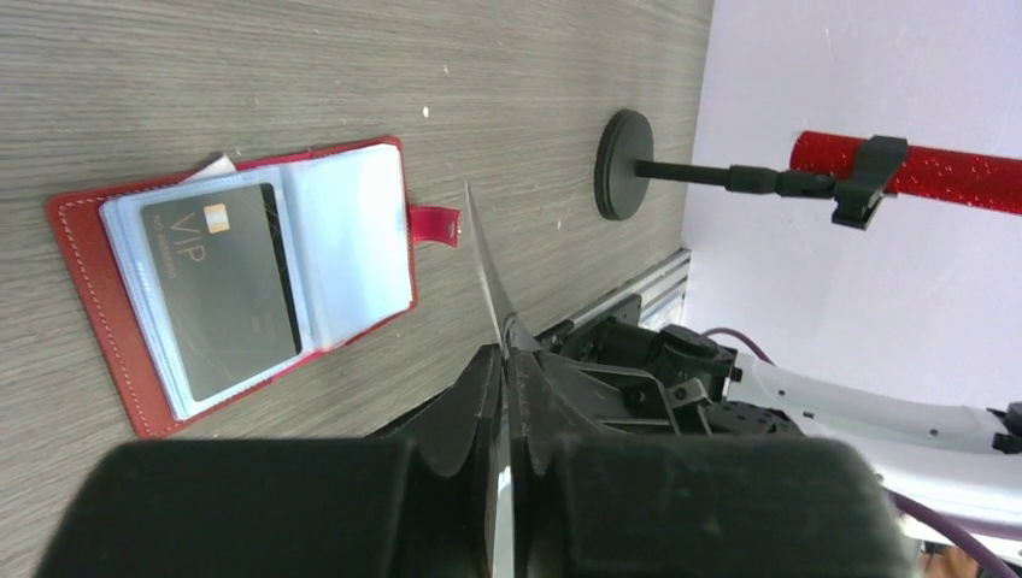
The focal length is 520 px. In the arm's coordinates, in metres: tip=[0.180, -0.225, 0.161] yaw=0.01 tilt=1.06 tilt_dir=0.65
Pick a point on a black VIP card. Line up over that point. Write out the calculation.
Black VIP card: pixel (211, 231)
Spot straight below the gripper: (239, 275)
Offset right in the picture ≈ -0.009 m
Offset up in the picture ≈ 0.021 m
Picture right, in the arm's axes = (cos(yaw), sin(yaw)) = (cos(0.01), sin(0.01)) = (1.000, 0.010)
Picture up, in the arm's axes = (-sin(yaw), cos(yaw)) = (-0.010, 1.000)
Move = offset right × picture right + offset up × picture up = -0.009 × (1.000, 0.010) + 0.021 × (-0.010, 1.000) = (-0.009, 0.021) m
Goal = tip + move = (0.180, -0.225) + (-0.009, 0.021) = (0.171, -0.204) m
Distance to move = √((-0.009)² + 0.021²) = 0.023 m
Lined up already (within 0.02 m)? 0.023 ≥ 0.02, so no
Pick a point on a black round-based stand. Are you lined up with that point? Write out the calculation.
Black round-based stand: pixel (626, 143)
Spot straight below the gripper: (239, 275)
Offset right in the picture ≈ 0.377 m
Offset up in the picture ≈ 0.041 m
Picture right, in the arm's axes = (cos(yaw), sin(yaw)) = (cos(0.01), sin(0.01)) = (1.000, 0.010)
Picture up, in the arm's axes = (-sin(yaw), cos(yaw)) = (-0.010, 1.000)
Move = offset right × picture right + offset up × picture up = 0.377 × (1.000, 0.010) + 0.041 × (-0.010, 1.000) = (0.377, 0.045) m
Goal = tip + move = (0.180, -0.225) + (0.377, 0.045) = (0.557, -0.180) m
Distance to move = √(0.377² + 0.045²) = 0.380 m
Lined up (within 0.02 m)? 0.380 ≥ 0.02, so no
